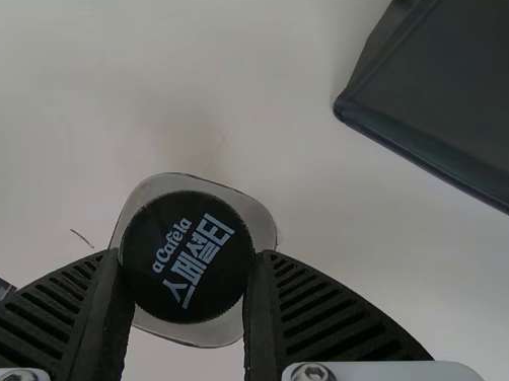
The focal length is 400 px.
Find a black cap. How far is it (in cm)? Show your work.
Location: (188, 248)
Edges: (170, 192), (205, 320)
Span in pixels = √((205 − 170)² + (320 − 192)²) = 133 px
Real span ≈ 3.7 cm
Depth = focal length × real span / span in pixels = 400 × 3.7 / 133 = 11.1 cm
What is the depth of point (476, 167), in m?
0.288
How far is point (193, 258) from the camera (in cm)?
11.0
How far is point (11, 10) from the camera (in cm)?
31.1
